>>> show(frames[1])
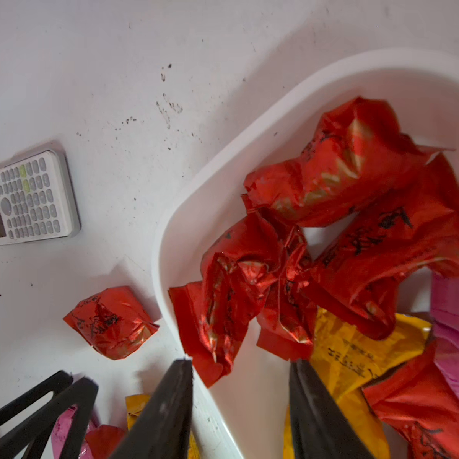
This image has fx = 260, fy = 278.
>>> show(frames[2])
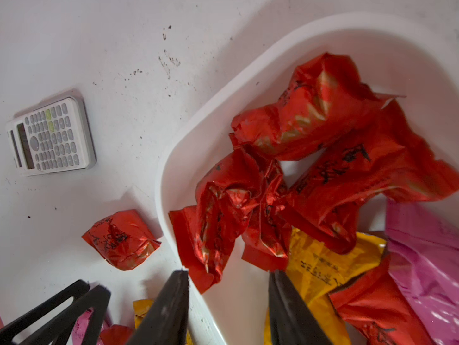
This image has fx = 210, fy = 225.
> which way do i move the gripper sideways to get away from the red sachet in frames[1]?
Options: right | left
left
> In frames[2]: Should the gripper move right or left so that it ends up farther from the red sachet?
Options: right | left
left
